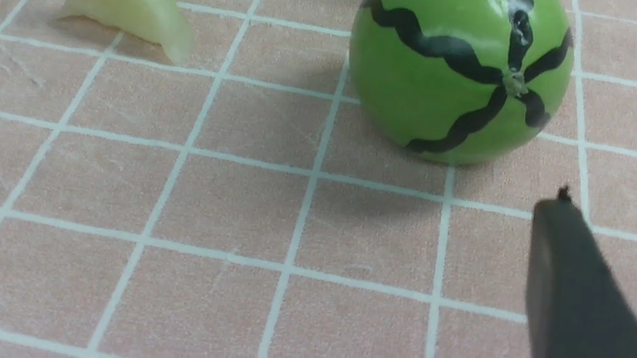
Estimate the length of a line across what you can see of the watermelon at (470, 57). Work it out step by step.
Real span ≈ 7.6 cm
Edges: (361, 3), (561, 103)
Span in pixels = √((561 - 361)² + (103 - 3)²) = 224 px
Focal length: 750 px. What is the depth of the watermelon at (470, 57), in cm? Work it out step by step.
Distance = focal length × real span / span in pixels = 750 × 7.6 / 224 = 25.4 cm
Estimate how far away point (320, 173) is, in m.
0.276
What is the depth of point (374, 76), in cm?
25.7
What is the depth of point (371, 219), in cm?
26.2
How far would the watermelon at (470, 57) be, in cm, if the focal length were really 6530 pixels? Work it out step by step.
Distance = focal length × real span / span in pixels = 6530 × 7.6 / 224 = 221.6 cm
